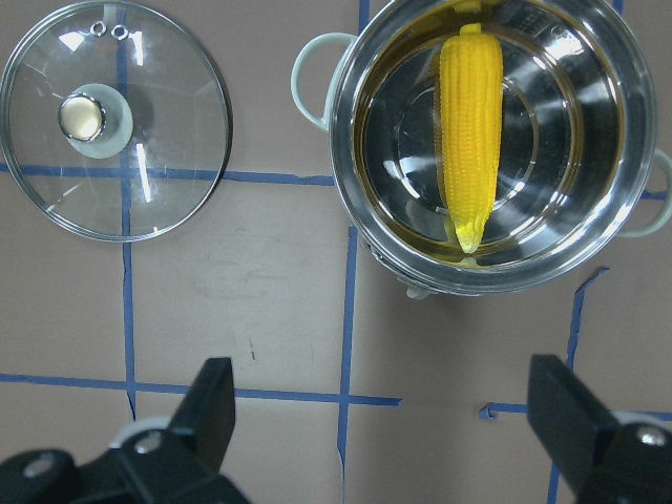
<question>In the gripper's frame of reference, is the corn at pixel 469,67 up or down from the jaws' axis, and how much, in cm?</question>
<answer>13.2 cm up</answer>
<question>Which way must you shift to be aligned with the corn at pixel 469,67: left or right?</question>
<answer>right</answer>
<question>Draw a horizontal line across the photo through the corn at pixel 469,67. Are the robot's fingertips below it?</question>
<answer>yes</answer>
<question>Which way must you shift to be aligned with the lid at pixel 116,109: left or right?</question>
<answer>left</answer>
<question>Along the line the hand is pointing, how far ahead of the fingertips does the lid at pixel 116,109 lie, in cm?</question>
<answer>about 32.1 cm</answer>
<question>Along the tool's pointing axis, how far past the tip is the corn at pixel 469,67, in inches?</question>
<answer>about 10.3 in</answer>
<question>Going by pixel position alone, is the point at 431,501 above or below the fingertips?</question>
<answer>below</answer>
